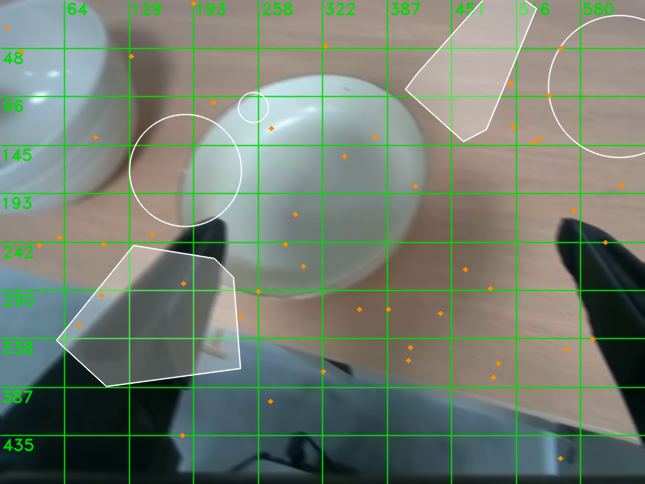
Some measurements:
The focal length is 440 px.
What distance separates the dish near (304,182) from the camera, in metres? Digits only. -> 0.271
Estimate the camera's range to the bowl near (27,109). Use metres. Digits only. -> 0.339
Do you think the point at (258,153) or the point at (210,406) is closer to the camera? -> point at (258,153)
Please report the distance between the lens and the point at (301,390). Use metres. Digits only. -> 1.011
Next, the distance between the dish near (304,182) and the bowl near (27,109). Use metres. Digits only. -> 0.222
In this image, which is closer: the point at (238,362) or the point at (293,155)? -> point at (293,155)
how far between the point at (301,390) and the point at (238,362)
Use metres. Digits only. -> 0.173
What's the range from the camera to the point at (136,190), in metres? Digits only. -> 0.307
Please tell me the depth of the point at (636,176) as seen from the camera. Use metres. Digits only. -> 0.215
